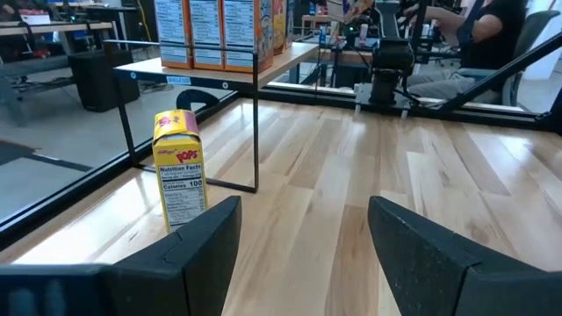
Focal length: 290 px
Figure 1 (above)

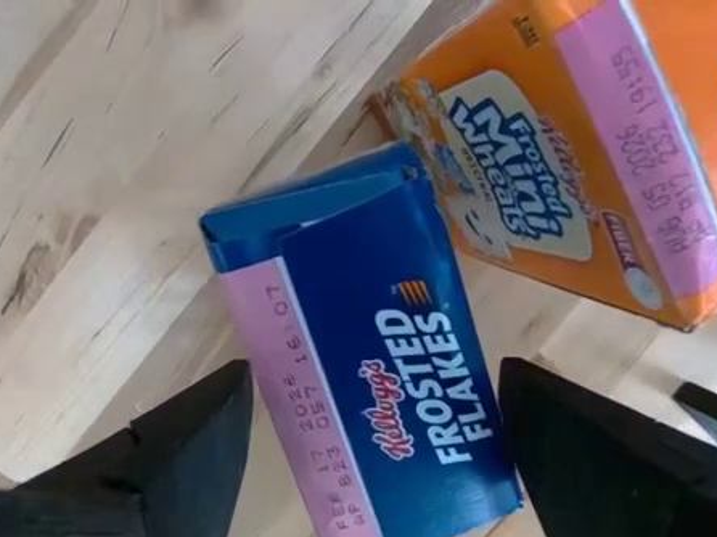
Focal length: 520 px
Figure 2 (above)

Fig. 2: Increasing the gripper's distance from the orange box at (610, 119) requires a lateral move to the left.
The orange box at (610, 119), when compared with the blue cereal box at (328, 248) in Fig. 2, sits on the right.
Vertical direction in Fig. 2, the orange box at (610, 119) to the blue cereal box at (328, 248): down.
